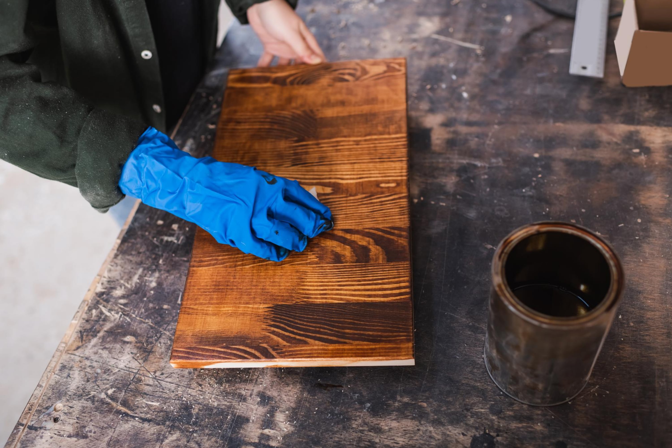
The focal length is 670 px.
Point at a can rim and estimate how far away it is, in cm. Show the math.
Location: (537, 315)
Endpoints: (492, 264), (623, 285)
Apparent span = √((623 - 492)² + (285 - 264)²) = 133 px
True span ≈ 10.5 cm
Depth = focal length · true span / apparent span = 670 · 10.5 / 133 = 52.9 cm
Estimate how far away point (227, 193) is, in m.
0.704
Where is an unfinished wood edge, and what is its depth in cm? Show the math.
Location: (293, 364)
Endpoints: (172, 364), (414, 362)
Apparent span = √((414 - 172)² + (364 - 362)²) = 242 px
True span ≈ 23.5 cm
Depth = focal length · true span / apparent span = 670 · 23.5 / 242 = 65.1 cm
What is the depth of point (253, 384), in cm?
67.0
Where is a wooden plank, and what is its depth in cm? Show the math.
Location: (340, 260)
Endpoints: (281, 365), (348, 62)
Apparent span = √((348 - 281)² + (365 - 62)²) = 310 px
True span ≈ 33.2 cm
Depth = focal length · true span / apparent span = 670 · 33.2 / 310 = 71.8 cm
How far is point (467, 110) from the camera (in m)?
0.853
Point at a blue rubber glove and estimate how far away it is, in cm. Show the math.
Location: (224, 198)
Endpoints: (127, 162), (328, 228)
Apparent span = √((328 - 127)² + (228 - 162)²) = 212 px
True span ≈ 22.5 cm
Depth = focal length · true span / apparent span = 670 · 22.5 / 212 = 71.1 cm
